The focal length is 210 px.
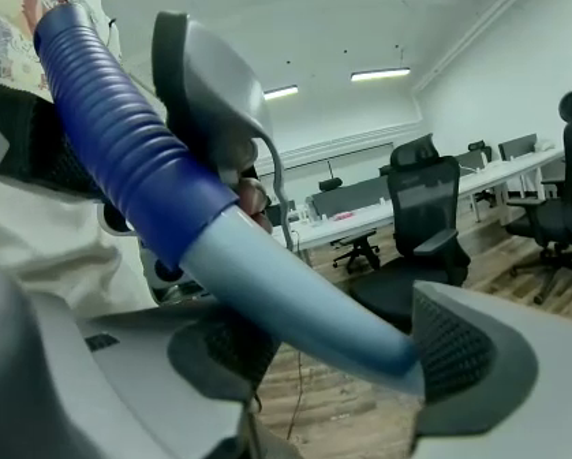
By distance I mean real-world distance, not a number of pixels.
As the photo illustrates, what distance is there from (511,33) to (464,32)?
1.083 meters

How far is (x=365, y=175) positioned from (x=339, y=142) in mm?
1250

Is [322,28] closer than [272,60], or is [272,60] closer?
[322,28]

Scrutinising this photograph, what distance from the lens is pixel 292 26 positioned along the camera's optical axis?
246.4cm

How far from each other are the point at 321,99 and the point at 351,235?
4614 millimetres

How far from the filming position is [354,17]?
7.227 feet

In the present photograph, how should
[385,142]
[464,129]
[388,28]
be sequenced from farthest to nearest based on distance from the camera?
1. [385,142]
2. [464,129]
3. [388,28]

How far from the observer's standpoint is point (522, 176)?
2.114 metres

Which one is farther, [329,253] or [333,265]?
[329,253]

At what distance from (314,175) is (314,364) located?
15.732ft

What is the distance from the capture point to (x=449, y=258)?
2.540 feet

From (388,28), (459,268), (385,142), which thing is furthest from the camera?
(385,142)

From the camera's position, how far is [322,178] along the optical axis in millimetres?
5534

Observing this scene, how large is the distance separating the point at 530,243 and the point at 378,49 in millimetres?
4600

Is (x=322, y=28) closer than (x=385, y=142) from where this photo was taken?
Yes

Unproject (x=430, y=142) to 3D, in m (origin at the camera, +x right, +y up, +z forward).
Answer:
(0.849, 0.495, 0.950)

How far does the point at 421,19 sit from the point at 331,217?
417.2 centimetres

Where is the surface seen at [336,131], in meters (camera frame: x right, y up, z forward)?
(1.229, 2.494, 4.786)

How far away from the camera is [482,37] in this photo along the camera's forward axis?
1500 mm

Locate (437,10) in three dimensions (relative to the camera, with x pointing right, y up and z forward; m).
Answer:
(2.475, 3.837, 1.675)

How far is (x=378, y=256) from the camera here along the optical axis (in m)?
2.985

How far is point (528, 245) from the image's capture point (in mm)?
1284

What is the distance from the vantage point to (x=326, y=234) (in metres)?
1.526
